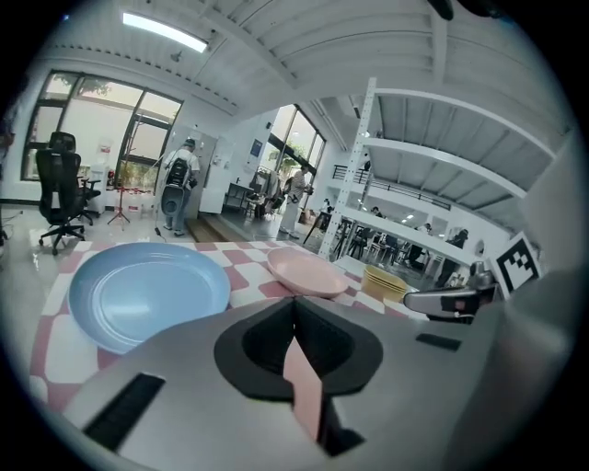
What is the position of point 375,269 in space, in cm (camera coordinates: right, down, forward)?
(33.8, 15.8, 50.5)

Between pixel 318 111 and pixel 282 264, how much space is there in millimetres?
6907

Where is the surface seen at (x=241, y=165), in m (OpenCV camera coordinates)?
(-1.383, -1.792, 3.410)

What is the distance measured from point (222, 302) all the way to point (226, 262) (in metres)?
0.17

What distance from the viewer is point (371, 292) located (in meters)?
0.41

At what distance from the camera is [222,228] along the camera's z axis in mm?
2323

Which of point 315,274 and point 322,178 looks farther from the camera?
point 322,178

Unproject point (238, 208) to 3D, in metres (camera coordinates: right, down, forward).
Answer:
(-1.515, -0.647, 3.713)

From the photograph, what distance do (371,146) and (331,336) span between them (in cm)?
87.9

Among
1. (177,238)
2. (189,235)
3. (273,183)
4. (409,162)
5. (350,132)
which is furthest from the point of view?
(350,132)

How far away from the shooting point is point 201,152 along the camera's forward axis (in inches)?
86.98

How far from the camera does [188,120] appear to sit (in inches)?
79.24

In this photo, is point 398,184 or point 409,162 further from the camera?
point 398,184

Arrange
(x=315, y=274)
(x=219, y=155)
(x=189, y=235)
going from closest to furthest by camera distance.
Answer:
1. (x=315, y=274)
2. (x=189, y=235)
3. (x=219, y=155)

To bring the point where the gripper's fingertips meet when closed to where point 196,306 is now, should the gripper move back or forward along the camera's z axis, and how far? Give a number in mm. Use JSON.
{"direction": "forward", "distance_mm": 61}

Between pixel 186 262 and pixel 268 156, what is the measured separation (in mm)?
4989

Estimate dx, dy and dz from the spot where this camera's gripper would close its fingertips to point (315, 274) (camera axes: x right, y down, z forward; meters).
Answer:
(0.065, 0.089, 0.329)

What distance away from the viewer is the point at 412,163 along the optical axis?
634 millimetres

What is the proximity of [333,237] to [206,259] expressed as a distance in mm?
638

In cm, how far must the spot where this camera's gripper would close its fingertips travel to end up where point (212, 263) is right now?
22.3

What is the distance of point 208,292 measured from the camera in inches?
8.06

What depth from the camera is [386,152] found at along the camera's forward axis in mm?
656

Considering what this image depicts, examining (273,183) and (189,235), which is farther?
(273,183)

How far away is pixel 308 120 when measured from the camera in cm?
521.9

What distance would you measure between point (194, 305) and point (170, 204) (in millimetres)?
2353

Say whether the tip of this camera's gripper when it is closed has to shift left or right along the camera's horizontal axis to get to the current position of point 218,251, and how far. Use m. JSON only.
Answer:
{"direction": "left", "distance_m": 0.223}

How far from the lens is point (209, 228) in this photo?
2.29m
